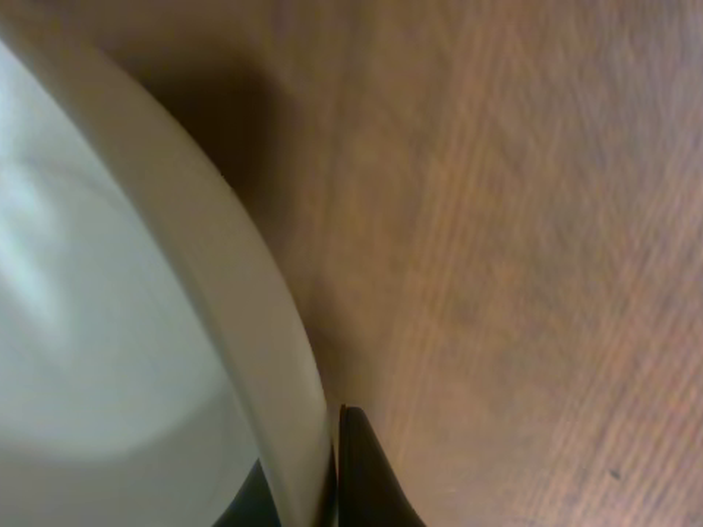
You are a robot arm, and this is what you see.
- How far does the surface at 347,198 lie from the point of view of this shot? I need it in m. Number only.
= 0.115
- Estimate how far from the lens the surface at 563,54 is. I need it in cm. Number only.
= 9.4
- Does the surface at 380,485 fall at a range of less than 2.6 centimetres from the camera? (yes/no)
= No.
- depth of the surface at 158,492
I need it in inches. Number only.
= 5.0
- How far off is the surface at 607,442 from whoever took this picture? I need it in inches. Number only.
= 4.5
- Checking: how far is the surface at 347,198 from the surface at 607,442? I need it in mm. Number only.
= 83
